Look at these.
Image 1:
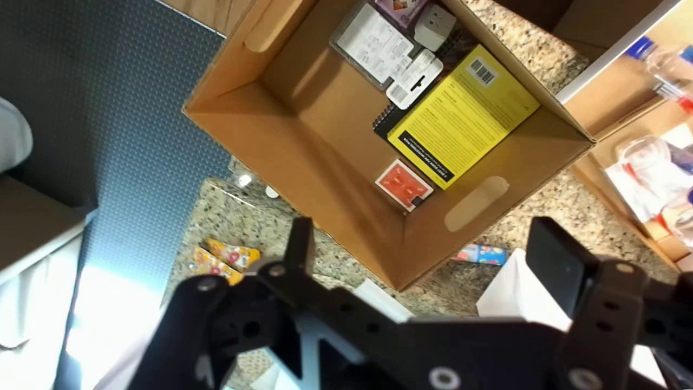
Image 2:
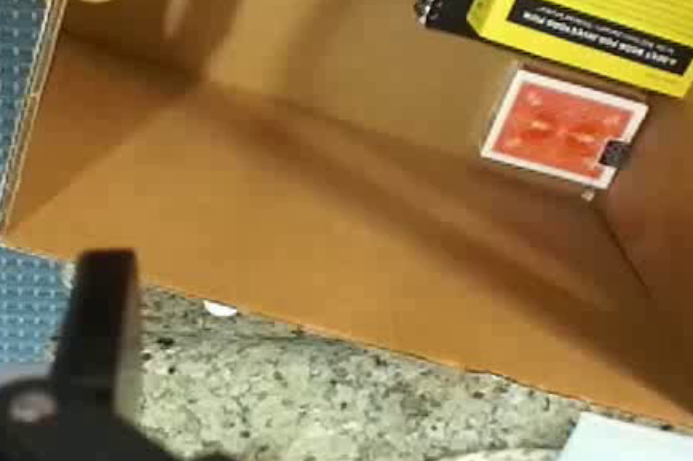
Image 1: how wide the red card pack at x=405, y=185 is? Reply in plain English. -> Around 2.6 in across.
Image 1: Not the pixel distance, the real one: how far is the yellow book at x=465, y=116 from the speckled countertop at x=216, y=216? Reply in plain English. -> Just about 18.9 in.
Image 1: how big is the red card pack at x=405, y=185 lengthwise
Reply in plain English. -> 3.6 in end to end.
